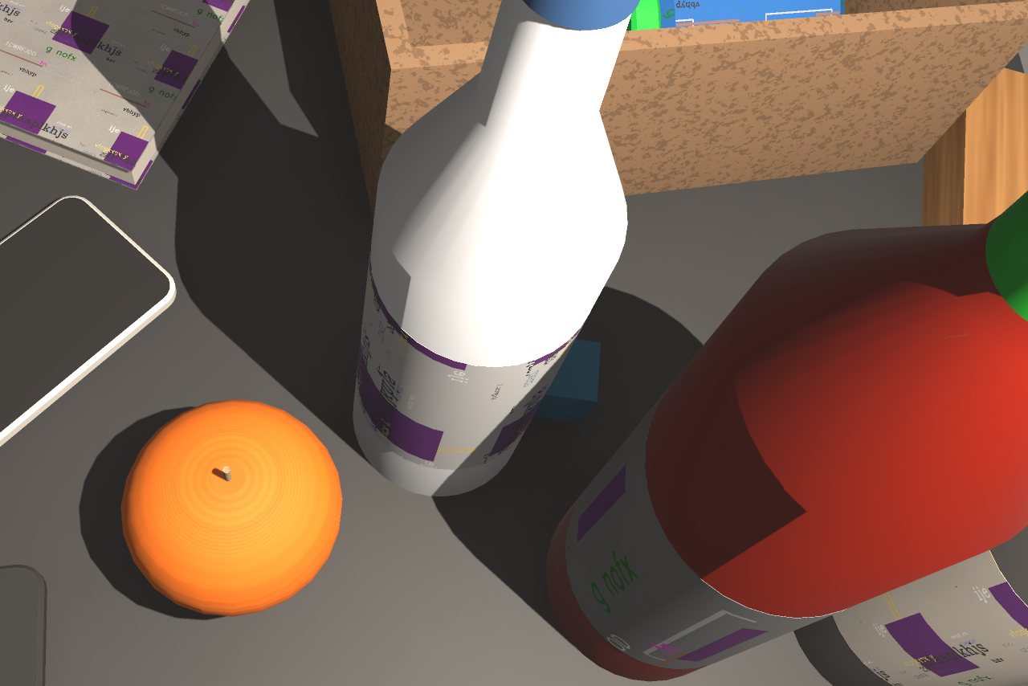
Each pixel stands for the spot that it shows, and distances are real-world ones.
How far is pixel [61, 120] away from pixel [1, 275]? A rough figure will do. Tell me briefly.

Somewhere around 0.08 m.

In this picture, how far from the camera is pixel [1, 275]? A rough figure will do. Answer in a sentence.

The camera is 0.48 m from pixel [1, 275].

Is pixel [55, 605] further away from the camera than pixel [1008, 112]? Write 1 for yes and 0 for no.

0

depth from camera for pixel [243, 487]
A rough figure will do. Answer in a sentence.

It's 0.39 m away.

